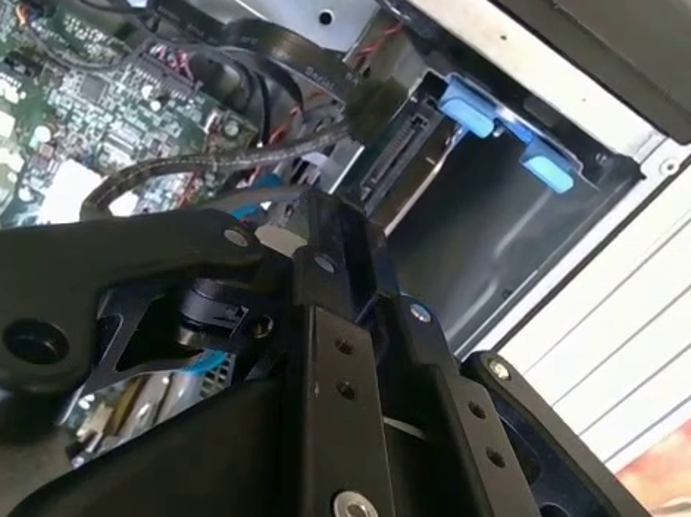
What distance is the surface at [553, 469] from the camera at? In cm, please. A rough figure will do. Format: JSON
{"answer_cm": 10}
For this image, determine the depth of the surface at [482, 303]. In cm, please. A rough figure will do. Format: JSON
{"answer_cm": 21}
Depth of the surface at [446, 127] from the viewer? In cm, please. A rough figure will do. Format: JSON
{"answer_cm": 18}
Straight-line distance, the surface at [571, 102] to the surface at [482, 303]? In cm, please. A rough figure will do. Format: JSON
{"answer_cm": 8}
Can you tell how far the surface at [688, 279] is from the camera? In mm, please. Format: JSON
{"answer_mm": 375}
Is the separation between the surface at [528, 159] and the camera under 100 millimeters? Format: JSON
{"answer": false}
